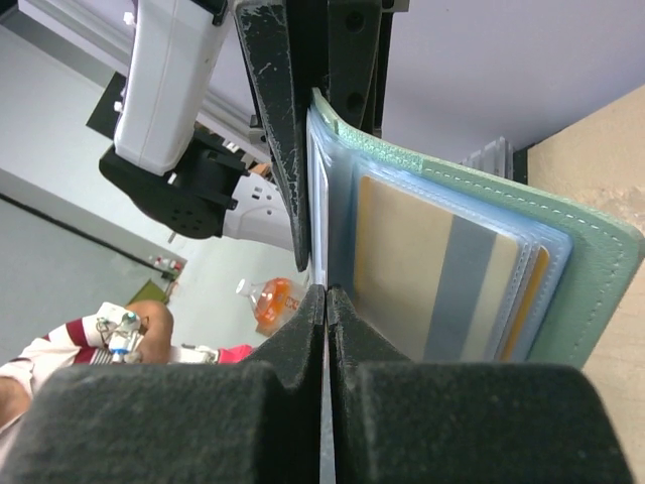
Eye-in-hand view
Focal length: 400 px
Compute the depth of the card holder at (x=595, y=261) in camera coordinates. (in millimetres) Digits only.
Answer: 105
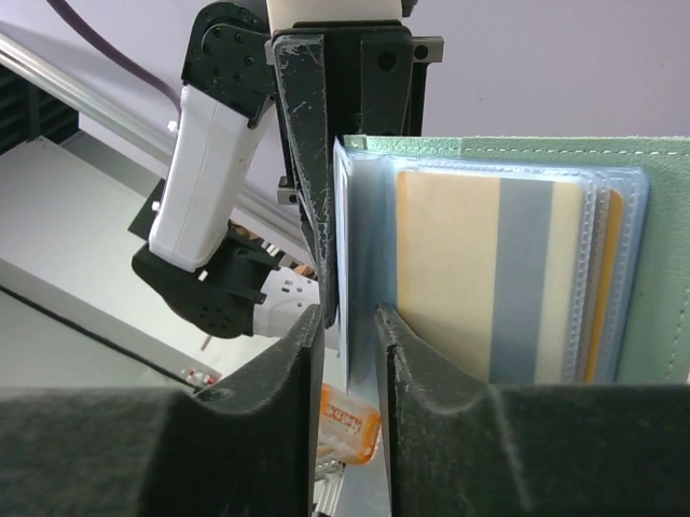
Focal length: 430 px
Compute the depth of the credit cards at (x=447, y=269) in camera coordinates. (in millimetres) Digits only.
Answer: 122
